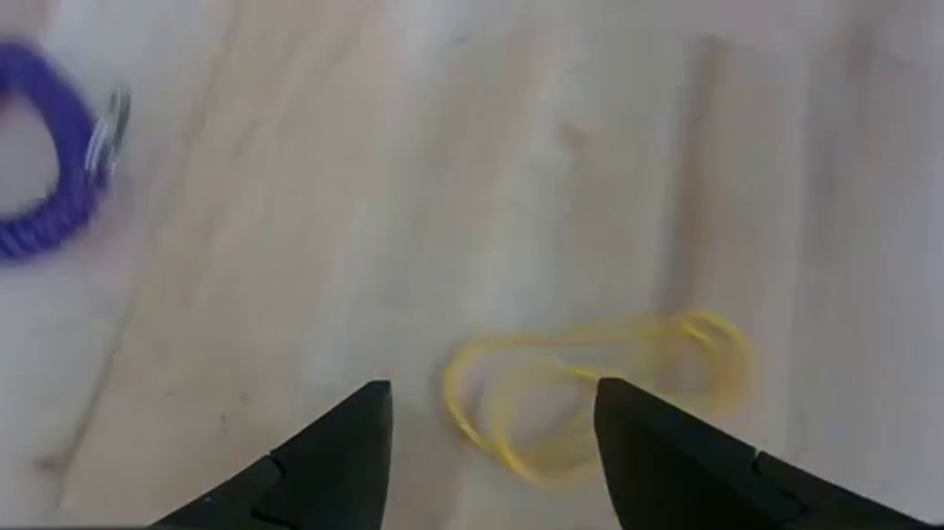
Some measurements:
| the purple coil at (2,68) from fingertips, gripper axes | Left: 120 mm, up: 64 mm and forward: 55 mm. |
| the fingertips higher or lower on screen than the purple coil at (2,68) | Lower. |
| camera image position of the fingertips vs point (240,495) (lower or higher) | Higher. |
